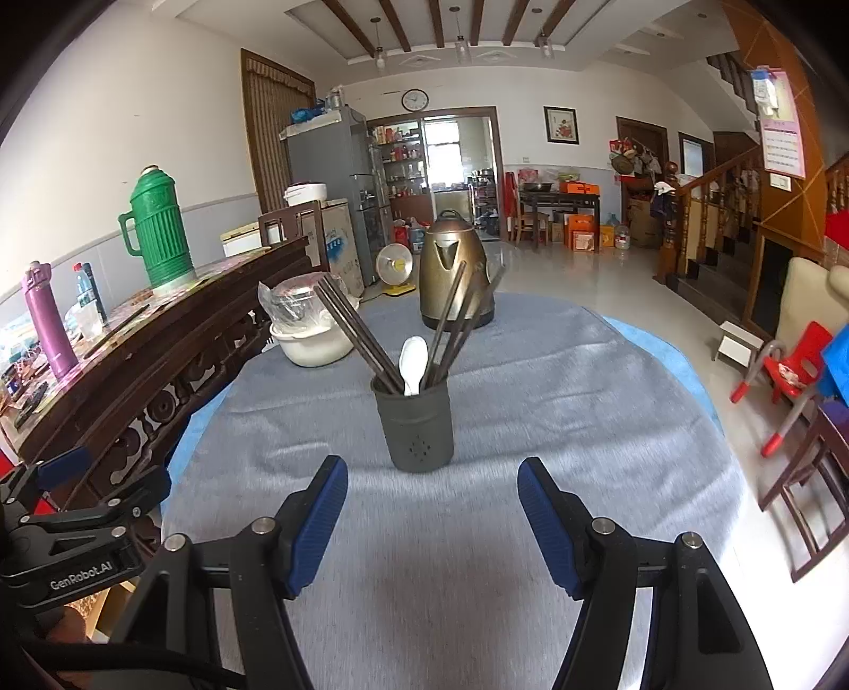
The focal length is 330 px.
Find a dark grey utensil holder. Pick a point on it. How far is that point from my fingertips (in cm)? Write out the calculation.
Where the fingertips would meet: pixel (432, 464), depth: about 12.9 cm
Dark grey utensil holder: pixel (417, 422), depth: about 31.9 cm
Ahead = object depth - fingertip depth = 31.9 - 12.9 = 19.0 cm
Right of the fingertips: about -1.3 cm
Down from the fingertips: about 1.1 cm
Distance = sqrt(ahead^2 + right^2 + down^2) = sqrt(19.0^2 + (-1.3)^2 + 1.1^2) = 19.1 cm
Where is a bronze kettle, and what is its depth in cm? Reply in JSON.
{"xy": [452, 240], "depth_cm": 56.5}
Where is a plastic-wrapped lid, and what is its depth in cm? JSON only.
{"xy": [293, 305], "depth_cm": 52.0}
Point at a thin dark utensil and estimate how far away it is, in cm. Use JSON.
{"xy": [458, 346], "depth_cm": 29.5}
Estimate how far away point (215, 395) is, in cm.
57.0
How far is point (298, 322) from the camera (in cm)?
53.2
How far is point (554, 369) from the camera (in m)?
0.490
